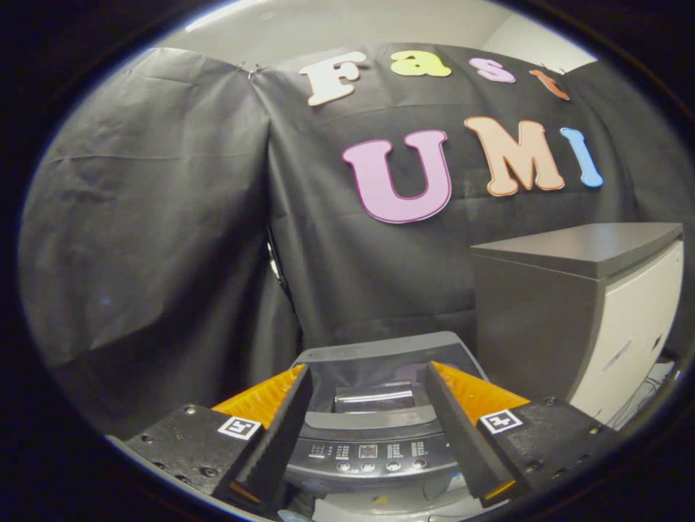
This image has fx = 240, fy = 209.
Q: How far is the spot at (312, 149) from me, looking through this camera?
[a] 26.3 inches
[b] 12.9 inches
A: a
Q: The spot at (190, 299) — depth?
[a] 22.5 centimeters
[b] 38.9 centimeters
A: b
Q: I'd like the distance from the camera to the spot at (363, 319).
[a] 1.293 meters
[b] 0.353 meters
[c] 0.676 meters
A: c
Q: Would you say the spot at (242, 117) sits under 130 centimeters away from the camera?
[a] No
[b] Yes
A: b
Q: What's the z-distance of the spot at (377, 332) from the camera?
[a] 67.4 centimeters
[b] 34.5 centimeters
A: a
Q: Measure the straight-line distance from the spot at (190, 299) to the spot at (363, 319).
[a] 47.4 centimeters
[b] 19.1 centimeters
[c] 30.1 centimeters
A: a
